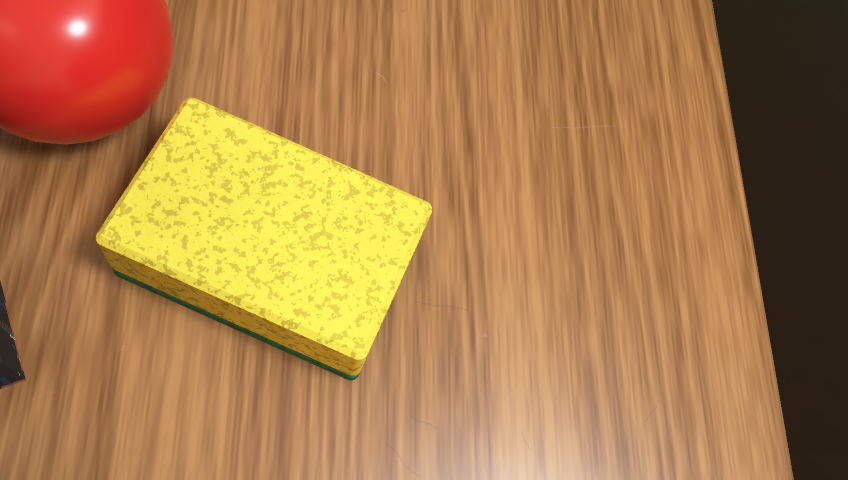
The spot at pixel 839,100 and the sponge at 265,237: which of them is farther from the lens? the spot at pixel 839,100
Determine the additional camera distance of the spot at pixel 719,25 over the spot at pixel 307,237. approximately 0.378 m
how far the spot at pixel 11,366 from the sponge at 265,237 approximately 0.081 m
What is the true 3D distance from the spot at pixel 116,263 to the spot at pixel 146,391? approximately 0.041 m
How far is the spot at pixel 116,263 from me, looking through this camera? approximately 0.246 m
How far are the spot at pixel 307,237 and the spot at pixel 719,25 from each other? approximately 0.490 m
0.3 m: is the spot at pixel 83,52 farther than that from the camera? no
The spot at pixel 839,100 to the spot at pixel 83,52, how far? approximately 0.424 m
